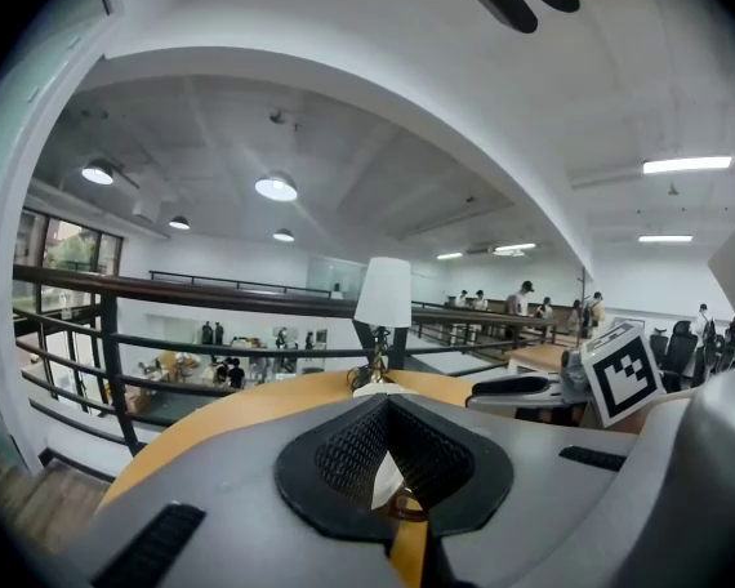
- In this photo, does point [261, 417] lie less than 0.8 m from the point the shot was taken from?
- yes
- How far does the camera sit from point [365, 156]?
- 3.08 m
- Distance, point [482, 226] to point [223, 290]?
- 5.54 m
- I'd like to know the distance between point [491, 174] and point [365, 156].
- 2.57 m
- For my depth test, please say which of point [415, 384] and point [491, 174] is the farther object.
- point [491, 174]
